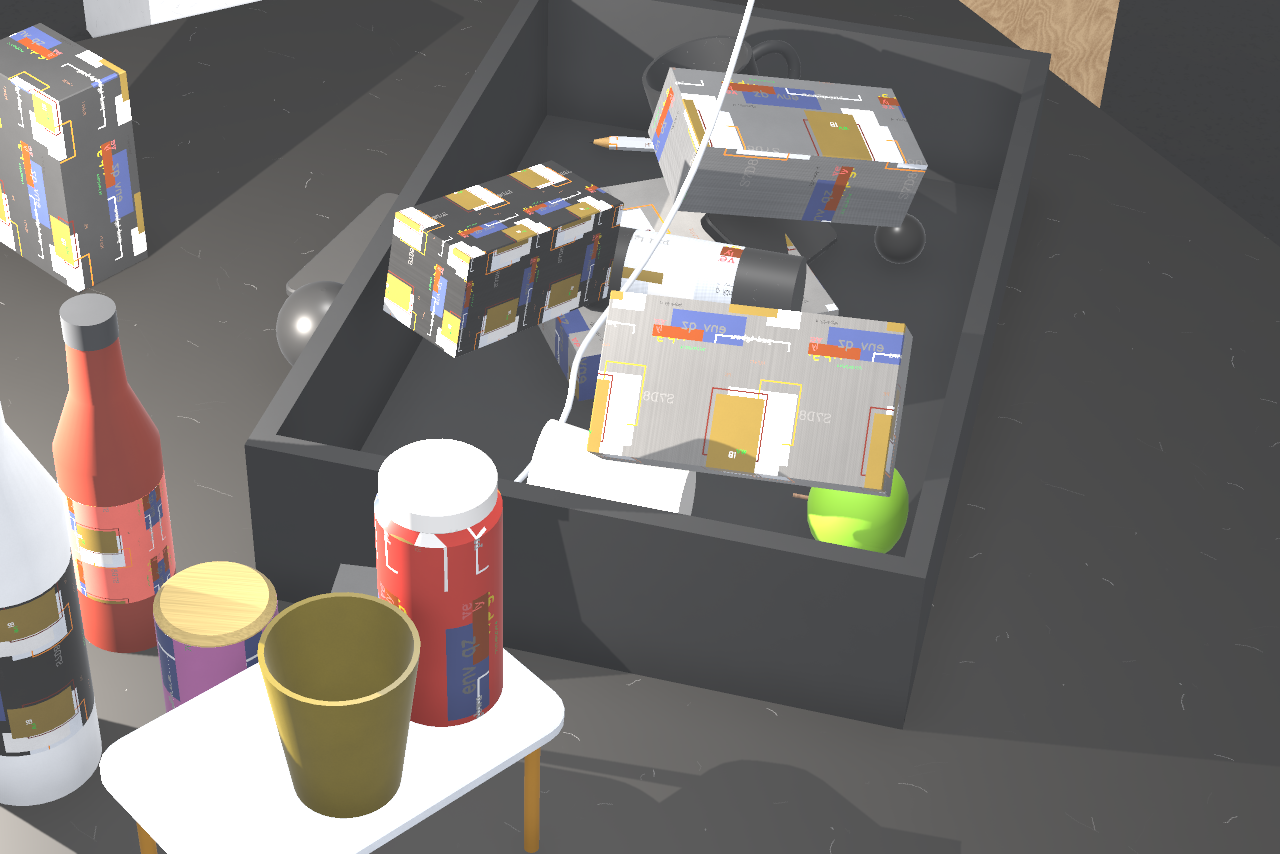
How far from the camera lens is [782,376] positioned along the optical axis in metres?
1.373

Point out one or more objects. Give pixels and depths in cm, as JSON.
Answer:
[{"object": "ball", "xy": [901, 241], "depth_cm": 170.7}, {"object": "box", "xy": [501, 257], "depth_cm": 144.5}]

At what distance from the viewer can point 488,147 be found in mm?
1719

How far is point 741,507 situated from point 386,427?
9.66 inches

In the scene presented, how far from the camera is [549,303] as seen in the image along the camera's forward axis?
1.509 meters

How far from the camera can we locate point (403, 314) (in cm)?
148.0

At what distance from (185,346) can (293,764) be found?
547mm

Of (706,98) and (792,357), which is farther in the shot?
(706,98)

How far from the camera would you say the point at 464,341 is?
145.9cm

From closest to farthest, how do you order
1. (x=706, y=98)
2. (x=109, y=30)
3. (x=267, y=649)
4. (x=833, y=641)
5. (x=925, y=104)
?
(x=267, y=649) → (x=833, y=641) → (x=706, y=98) → (x=925, y=104) → (x=109, y=30)

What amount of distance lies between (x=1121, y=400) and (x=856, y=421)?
33.2 centimetres

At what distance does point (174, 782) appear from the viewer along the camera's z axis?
118.1 centimetres

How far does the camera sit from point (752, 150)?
159.9cm

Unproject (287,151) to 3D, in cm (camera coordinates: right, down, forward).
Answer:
(-27.5, -21.5, 182.7)

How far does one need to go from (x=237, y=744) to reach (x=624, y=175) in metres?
0.733

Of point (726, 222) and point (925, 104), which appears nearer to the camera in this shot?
point (726, 222)

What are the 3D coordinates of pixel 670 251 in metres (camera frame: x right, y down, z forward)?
(0.020, -0.117, 1.563)

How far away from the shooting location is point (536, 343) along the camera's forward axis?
164.1 centimetres
